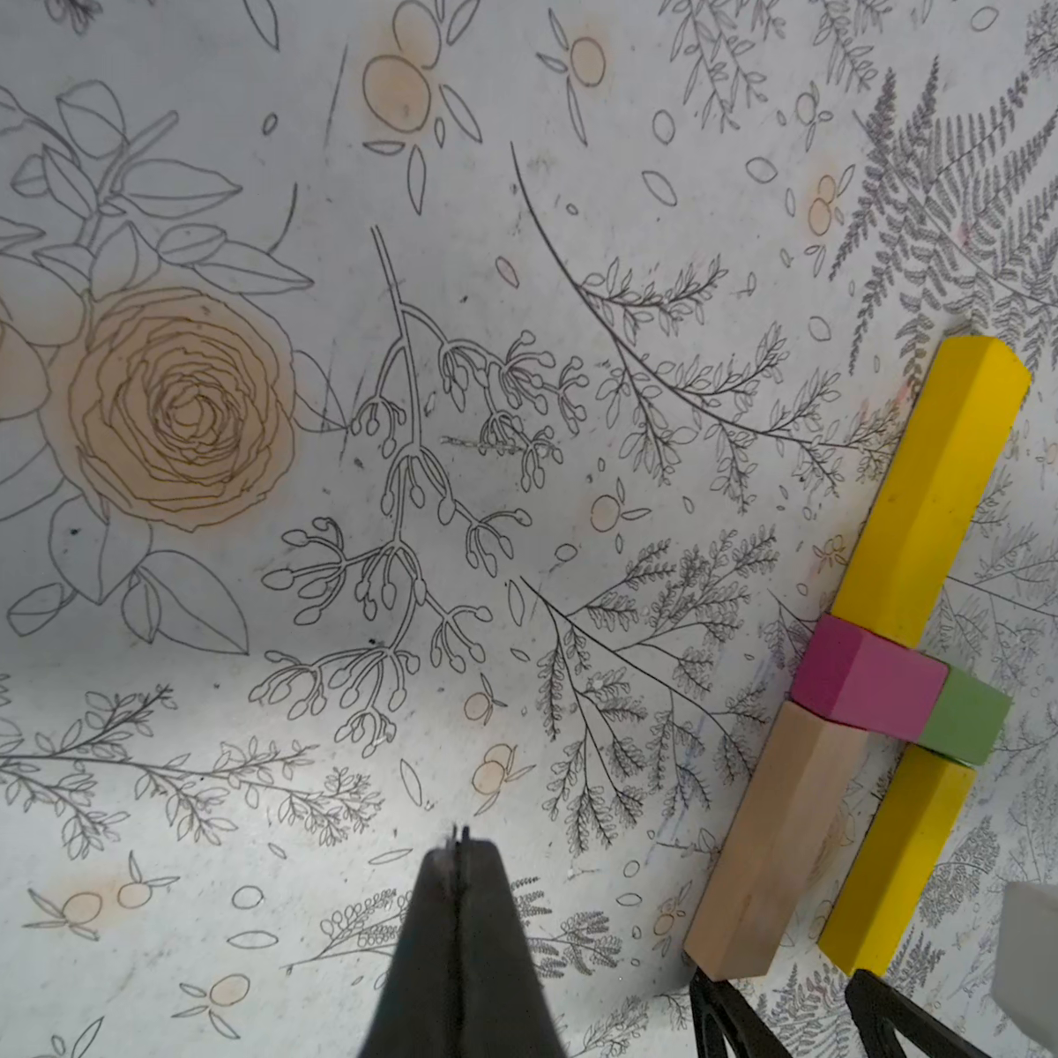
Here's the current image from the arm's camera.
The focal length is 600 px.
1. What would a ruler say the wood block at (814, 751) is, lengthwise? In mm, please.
I'd guess 92 mm.
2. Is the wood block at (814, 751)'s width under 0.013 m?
No.
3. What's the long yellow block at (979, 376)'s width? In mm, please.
Approximately 30 mm.
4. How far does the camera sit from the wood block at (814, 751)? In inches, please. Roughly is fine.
Somewhere near 8 in.
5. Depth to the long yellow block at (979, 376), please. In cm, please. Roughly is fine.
Close to 18 cm.
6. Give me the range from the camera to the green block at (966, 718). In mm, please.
I'd estimate 234 mm.
